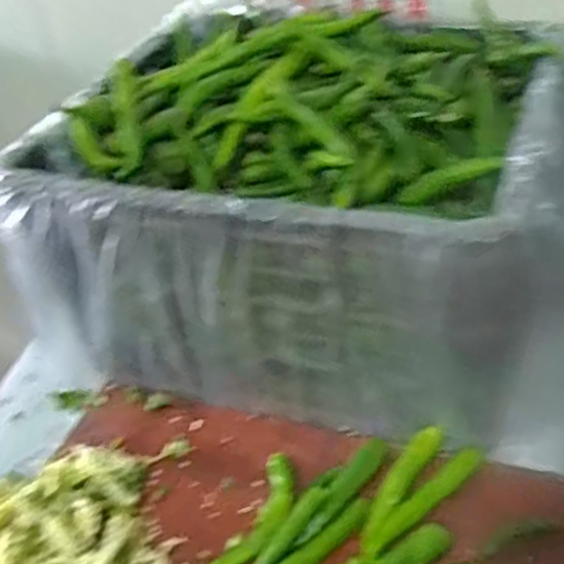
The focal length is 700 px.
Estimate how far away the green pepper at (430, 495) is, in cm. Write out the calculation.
Edge pixels: (364, 552), (478, 450)
Physical size ≈ 12.9 cm
Size in the image = √((478 - 364)² + (552 - 450)²) = 153 px
Distance = focal length × physical size / size in the image = 700 × 12.9 / 153 = 59.0 cm
